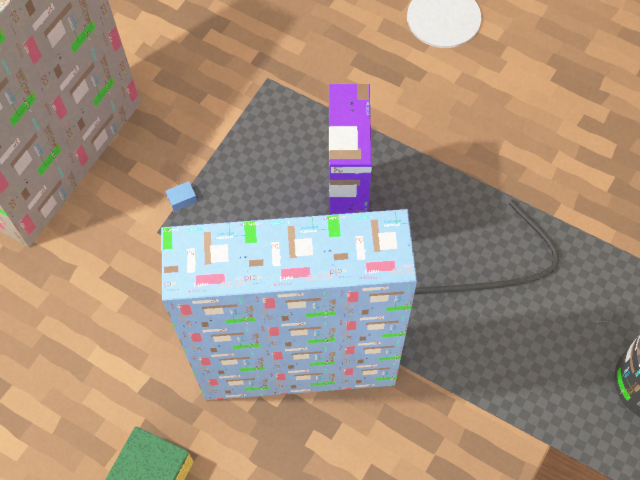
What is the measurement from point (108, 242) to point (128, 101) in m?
0.160

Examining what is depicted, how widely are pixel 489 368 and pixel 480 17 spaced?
1.385 ft

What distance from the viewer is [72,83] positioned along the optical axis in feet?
3.073

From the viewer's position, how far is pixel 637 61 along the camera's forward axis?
1.103 m

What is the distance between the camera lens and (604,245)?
3.301 ft

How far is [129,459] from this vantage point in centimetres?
87.8

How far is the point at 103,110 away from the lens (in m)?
1.016

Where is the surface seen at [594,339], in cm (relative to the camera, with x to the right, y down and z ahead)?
(27.2, 9.9, 96.3)

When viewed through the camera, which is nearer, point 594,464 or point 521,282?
point 594,464

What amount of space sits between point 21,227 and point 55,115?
12.4 cm

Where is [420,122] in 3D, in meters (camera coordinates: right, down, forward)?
(0.111, -0.130, 1.072)

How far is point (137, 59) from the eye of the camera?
1.111 m

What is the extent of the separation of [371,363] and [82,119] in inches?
15.23

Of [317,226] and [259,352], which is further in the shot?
[259,352]

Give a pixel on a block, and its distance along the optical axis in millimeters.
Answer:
[181, 196], 1019 millimeters

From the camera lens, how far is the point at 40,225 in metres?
1.011

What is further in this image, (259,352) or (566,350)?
(566,350)

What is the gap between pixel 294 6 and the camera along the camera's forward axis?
44.90 inches
